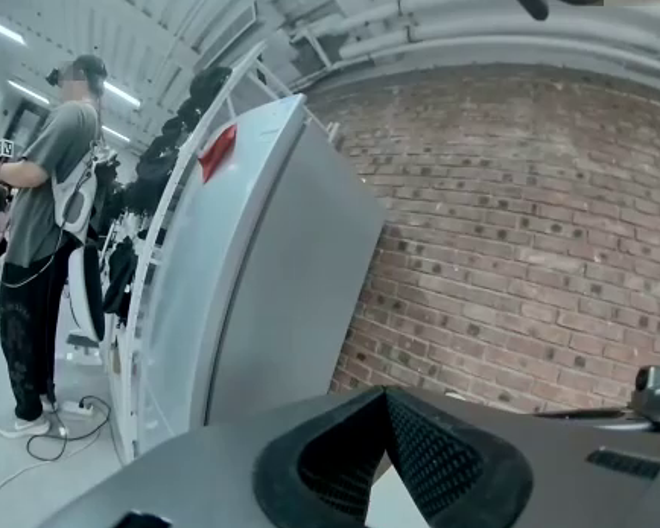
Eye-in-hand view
camera to point (x=551, y=180) distance pls
Answer in cm.
Answer: It's about 55.3 cm away.
Is point (x=327, y=402) further back in the scene than point (x=441, y=210)? Write 1 for yes and 0 for no.
Answer: 0
Guess how far point (x=431, y=187) is from the lens. Answer in cm.
Answer: Approximately 83.9 cm.
Where along the depth axis is point (x=172, y=355), counting from the camera (cm)?
Answer: That's 49.8 cm.
What is the depth value of point (x=399, y=96) (cm)?
Answer: Approximately 110.1 cm.
